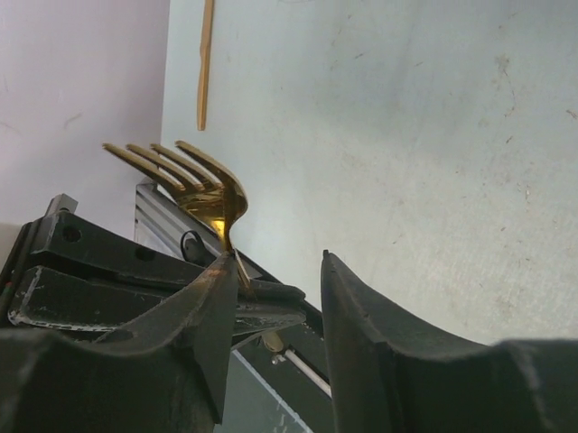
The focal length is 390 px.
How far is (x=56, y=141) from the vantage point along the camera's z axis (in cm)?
62.2

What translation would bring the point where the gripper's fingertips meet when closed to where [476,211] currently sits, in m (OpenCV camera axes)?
(0.143, -0.021, 0.142)

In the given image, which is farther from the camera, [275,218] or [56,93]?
[56,93]

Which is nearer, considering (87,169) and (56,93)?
(56,93)

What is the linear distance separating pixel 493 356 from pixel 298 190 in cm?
39.2

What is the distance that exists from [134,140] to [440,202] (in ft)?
1.903

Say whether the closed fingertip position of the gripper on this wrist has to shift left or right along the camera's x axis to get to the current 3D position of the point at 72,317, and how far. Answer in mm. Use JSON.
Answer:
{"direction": "left", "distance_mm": 82}

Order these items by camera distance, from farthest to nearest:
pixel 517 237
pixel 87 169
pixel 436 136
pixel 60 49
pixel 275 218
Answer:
pixel 87 169 > pixel 60 49 > pixel 275 218 > pixel 436 136 > pixel 517 237

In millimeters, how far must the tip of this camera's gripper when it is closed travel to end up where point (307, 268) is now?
286

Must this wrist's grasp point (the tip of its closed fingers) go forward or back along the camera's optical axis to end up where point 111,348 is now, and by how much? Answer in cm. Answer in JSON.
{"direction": "back", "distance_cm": 8.4}

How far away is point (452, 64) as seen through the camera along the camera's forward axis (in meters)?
0.290

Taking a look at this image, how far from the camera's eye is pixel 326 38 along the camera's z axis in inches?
14.71

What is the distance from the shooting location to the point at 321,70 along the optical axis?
15.09 inches

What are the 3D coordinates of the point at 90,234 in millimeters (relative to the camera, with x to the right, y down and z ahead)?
(-89, 8, 172)

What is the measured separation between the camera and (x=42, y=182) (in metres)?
0.632

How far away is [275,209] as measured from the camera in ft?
1.507

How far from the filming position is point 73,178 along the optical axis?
0.661 metres

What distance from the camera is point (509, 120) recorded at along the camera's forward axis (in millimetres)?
268

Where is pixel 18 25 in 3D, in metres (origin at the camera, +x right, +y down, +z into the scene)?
(-0.379, -0.268, 0.533)

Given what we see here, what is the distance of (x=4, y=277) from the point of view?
0.159m

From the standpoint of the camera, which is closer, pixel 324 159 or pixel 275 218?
pixel 324 159

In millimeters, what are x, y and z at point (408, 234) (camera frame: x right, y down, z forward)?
(102, 15, 335)

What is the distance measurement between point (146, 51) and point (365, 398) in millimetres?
713

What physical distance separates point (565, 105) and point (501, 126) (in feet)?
0.125

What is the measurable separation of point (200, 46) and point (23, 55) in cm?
26.6

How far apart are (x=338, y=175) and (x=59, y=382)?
14.15 inches

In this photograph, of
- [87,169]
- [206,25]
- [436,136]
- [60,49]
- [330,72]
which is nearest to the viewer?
[436,136]
